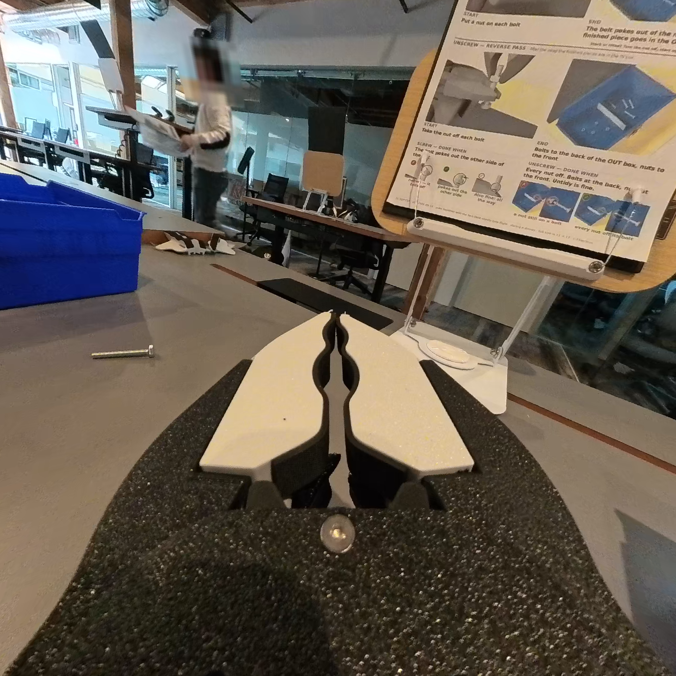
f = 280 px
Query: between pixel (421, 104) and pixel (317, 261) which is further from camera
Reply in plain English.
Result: Between pixel (421, 104) and pixel (317, 261), the object deeper in the scene is pixel (317, 261).
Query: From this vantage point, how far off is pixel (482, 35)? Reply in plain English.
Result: Pixel (482, 35) lies at roughly 0.33 metres from the camera.
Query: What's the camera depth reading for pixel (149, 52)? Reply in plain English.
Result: Pixel (149, 52) sits 4.84 metres from the camera.
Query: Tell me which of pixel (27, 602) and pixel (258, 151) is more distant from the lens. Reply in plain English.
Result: Looking at pixel (27, 602) and pixel (258, 151), the one further back is pixel (258, 151).
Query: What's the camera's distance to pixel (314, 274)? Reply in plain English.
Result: Pixel (314, 274) lies at roughly 3.15 metres from the camera.
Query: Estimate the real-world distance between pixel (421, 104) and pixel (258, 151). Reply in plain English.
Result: In the real scene, pixel (421, 104) and pixel (258, 151) are separated by 5.31 metres, point to point.
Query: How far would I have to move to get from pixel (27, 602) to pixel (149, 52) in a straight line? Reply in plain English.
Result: The Euclidean distance from pixel (27, 602) to pixel (149, 52) measures 7.53 metres.
